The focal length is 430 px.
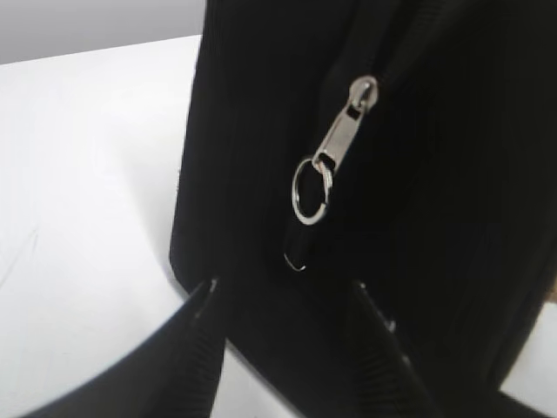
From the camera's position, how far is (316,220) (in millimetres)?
154

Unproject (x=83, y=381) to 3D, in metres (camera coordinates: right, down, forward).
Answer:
(-0.090, 0.085, 0.198)

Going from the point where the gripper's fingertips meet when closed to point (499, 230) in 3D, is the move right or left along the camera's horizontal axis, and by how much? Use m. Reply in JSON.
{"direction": "right", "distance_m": 0.059}

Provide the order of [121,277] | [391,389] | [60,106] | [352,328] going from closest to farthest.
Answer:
[391,389] < [352,328] < [121,277] < [60,106]

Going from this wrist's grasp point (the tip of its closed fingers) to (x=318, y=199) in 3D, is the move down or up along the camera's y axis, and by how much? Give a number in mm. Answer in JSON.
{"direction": "up", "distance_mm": 31}

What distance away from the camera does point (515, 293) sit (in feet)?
0.402

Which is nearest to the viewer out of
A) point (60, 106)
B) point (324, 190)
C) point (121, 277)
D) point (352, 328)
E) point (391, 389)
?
point (391, 389)

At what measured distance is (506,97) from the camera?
0.111 metres

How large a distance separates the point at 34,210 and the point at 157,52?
0.236 metres

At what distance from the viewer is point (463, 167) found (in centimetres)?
12.3

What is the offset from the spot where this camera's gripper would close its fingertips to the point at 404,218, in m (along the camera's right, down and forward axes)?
(0.037, -0.026, 0.017)

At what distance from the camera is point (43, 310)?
0.220m

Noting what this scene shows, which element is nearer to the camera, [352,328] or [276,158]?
[352,328]

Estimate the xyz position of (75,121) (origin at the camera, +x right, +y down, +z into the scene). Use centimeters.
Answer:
(-16.3, -6.0, 34.1)

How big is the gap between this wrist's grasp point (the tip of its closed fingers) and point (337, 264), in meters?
0.043

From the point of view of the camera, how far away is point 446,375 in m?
0.074

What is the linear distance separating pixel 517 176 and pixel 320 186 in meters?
0.061

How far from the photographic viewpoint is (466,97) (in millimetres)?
117

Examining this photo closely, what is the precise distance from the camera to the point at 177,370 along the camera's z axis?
7.5 centimetres

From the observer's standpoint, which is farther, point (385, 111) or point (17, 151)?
point (17, 151)

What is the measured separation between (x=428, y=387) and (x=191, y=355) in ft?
0.142

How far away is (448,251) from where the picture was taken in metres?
0.131

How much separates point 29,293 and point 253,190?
14.4 centimetres

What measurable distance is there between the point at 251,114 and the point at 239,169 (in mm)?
23

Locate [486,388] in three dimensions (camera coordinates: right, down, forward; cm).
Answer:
(3.4, 3.2, 7.1)

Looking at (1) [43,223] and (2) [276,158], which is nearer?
(2) [276,158]

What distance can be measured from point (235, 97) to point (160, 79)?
277 mm
